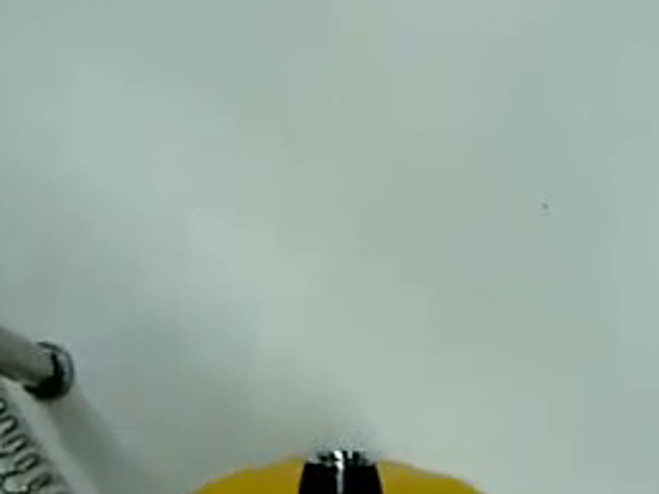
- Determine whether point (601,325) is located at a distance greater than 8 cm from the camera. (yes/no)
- Yes
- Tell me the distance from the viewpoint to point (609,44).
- From the lens, point (609,44) is about 18.2 cm away.
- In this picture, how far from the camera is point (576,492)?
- The camera sees point (576,492) at a depth of 12.0 cm.
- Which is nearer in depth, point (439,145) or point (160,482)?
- Between point (439,145) and point (160,482), the one more in the foreground is point (160,482).
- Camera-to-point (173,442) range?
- As far as I can tell, point (173,442) is 12.7 cm from the camera.
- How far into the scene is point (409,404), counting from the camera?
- In this image, the depth of point (409,404) is roughly 13.1 cm.
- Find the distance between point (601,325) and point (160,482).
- Point (601,325) and point (160,482) sit about 12.7 cm from each other.
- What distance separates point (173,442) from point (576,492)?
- Going straight from point (173,442) to point (576,492) covers 10.5 cm.
